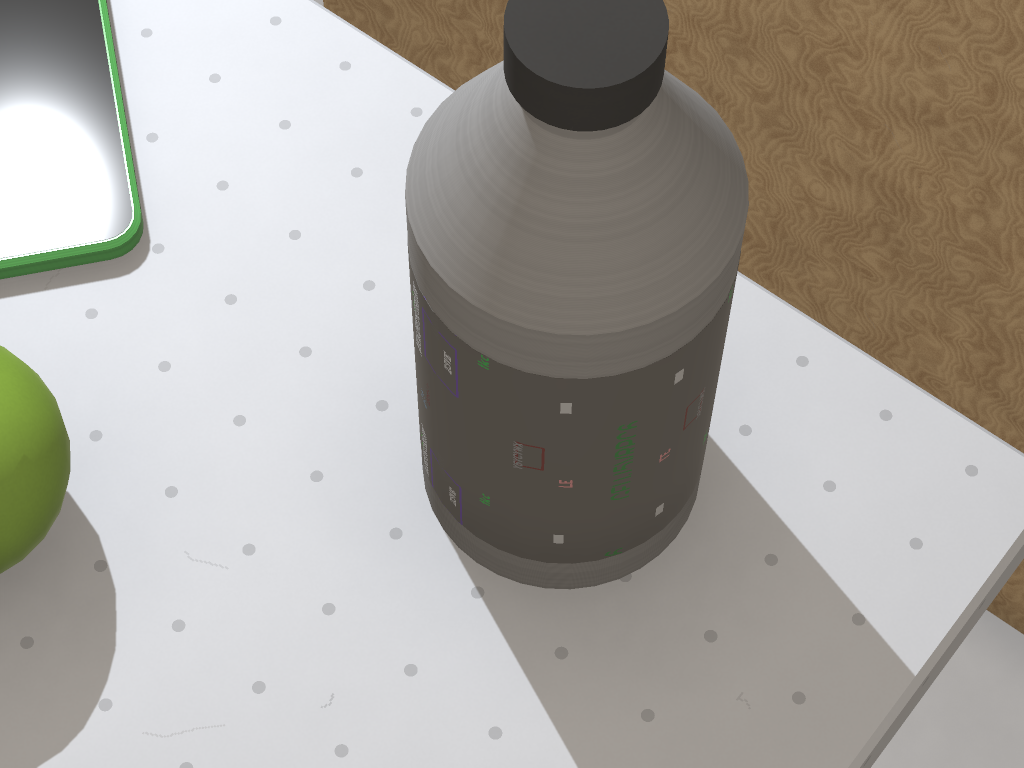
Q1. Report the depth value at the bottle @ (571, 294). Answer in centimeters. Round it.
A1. 42 cm

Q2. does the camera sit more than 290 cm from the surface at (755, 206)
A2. no

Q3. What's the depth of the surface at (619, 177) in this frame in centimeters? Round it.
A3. 41 cm

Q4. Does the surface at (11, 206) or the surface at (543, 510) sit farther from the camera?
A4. the surface at (11, 206)

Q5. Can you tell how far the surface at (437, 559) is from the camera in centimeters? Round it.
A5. 54 cm

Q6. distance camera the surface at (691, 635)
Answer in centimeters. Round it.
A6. 53 cm

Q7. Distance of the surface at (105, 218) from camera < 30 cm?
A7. no

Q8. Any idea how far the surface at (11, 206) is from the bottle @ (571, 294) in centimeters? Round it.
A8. 21 cm

